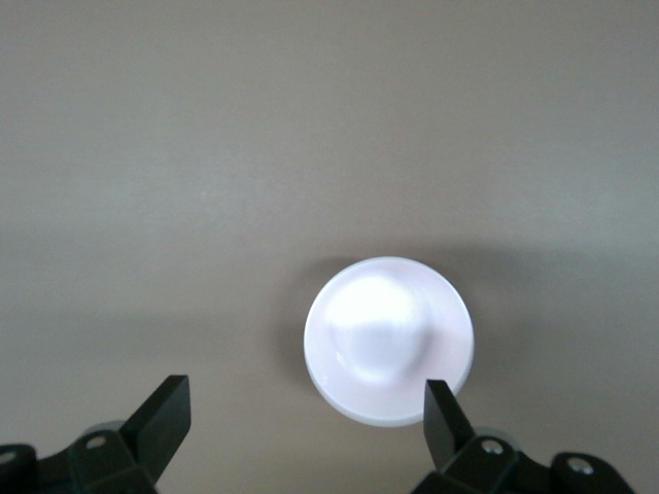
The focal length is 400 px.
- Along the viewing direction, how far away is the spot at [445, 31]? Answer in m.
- 0.313 metres
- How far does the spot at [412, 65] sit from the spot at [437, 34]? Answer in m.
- 0.031 metres
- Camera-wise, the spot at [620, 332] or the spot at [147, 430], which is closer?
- the spot at [147, 430]
